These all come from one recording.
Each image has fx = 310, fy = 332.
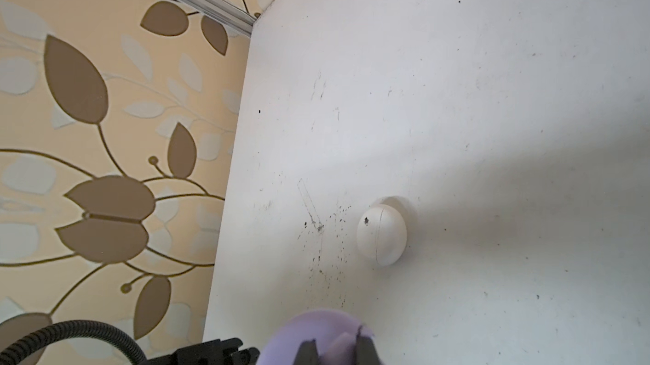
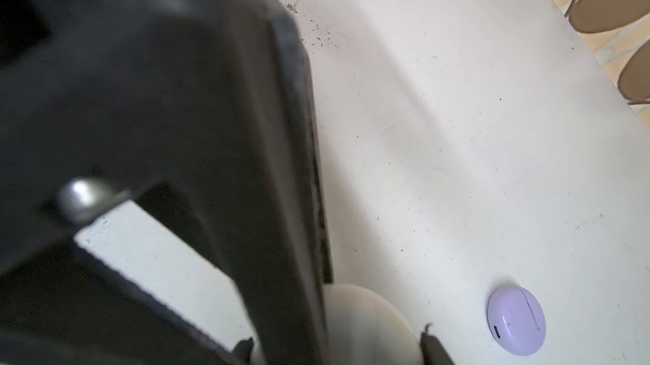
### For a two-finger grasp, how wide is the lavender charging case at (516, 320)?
That'd be about 1.9 inches.

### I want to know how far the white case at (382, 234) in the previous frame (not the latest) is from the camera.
Around 10.1 inches.

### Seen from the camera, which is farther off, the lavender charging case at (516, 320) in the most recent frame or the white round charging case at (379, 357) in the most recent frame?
The lavender charging case lies farther out.

